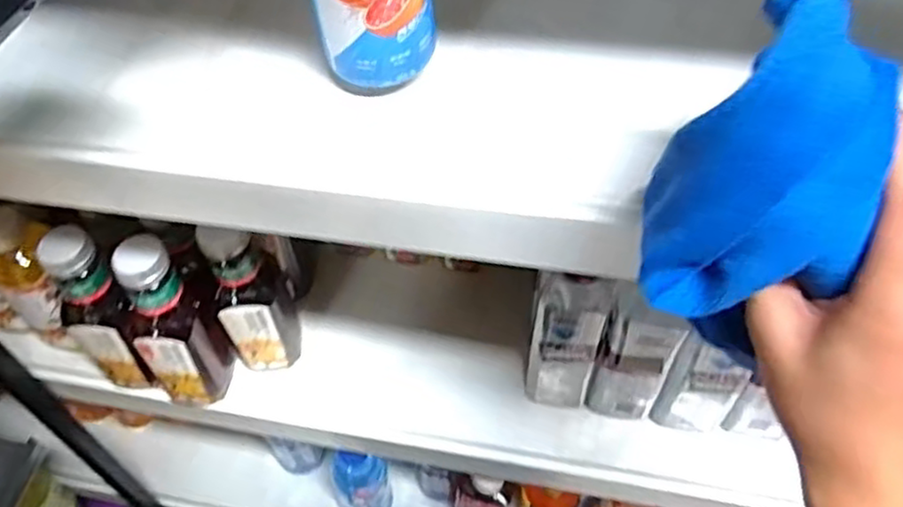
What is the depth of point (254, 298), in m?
0.597
